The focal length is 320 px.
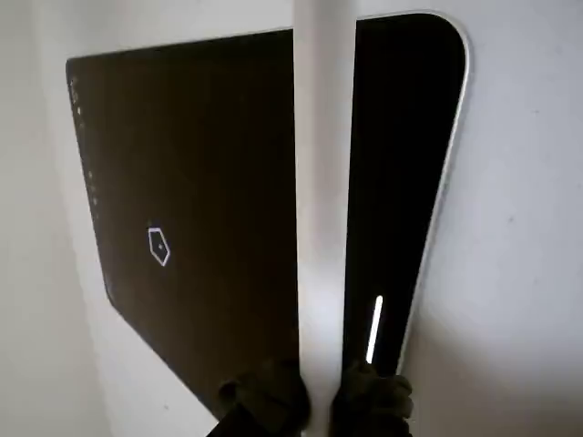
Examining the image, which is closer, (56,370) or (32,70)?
(32,70)

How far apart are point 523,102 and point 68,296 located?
0.468m

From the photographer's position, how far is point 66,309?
41.0 centimetres

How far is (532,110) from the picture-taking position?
0.259 feet

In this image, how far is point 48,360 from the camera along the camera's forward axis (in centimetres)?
41.4

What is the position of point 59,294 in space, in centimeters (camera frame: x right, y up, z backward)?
(-26.0, -7.0, -39.9)

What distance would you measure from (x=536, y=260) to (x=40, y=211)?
431 millimetres

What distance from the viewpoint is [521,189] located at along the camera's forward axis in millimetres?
85

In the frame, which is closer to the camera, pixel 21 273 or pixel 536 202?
pixel 536 202

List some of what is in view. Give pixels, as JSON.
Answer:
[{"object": "apple pencil", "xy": [322, 182]}, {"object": "short white bar", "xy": [373, 327]}]

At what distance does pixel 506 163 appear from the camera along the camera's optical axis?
3.37 inches

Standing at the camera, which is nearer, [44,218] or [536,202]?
[536,202]

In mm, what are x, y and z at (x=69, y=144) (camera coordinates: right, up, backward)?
(-192, 93, -310)

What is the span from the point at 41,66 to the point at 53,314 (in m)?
0.287

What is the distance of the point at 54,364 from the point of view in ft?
1.376

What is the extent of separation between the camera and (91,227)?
0.325 metres

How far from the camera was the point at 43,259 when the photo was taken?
377mm

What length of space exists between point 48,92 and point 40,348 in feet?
1.008
